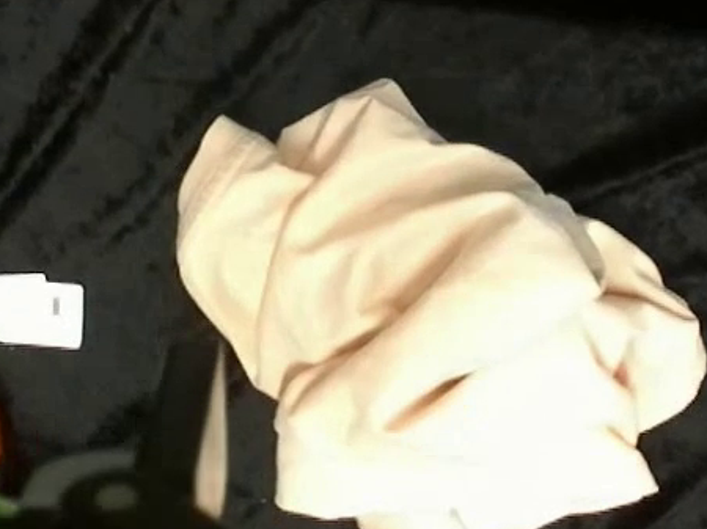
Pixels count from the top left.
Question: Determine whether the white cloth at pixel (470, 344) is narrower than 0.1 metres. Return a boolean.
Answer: false

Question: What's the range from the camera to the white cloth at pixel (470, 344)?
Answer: The distance between the camera and the white cloth at pixel (470, 344) comes out to 0.473 metres.

